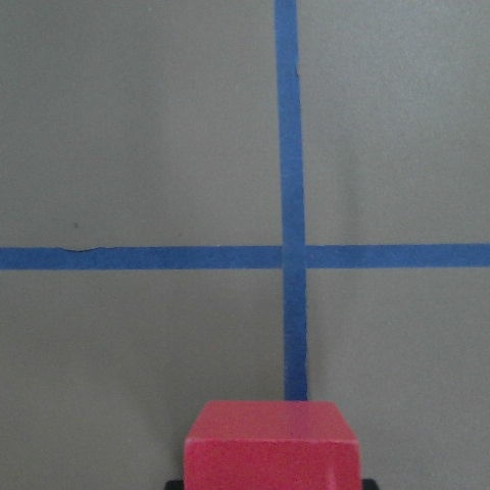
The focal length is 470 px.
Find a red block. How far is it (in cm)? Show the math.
Pixel: (242, 444)
Opposite edges: (185, 445), (358, 445)
Apparent span = 358 - 185 = 173 px
Actual span ≈ 5.4 cm
Depth = focal length * actual span / apparent span = 470 * 5.4 / 173 = 14.7 cm
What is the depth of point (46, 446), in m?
0.21
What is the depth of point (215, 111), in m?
0.21
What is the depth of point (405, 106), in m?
0.21
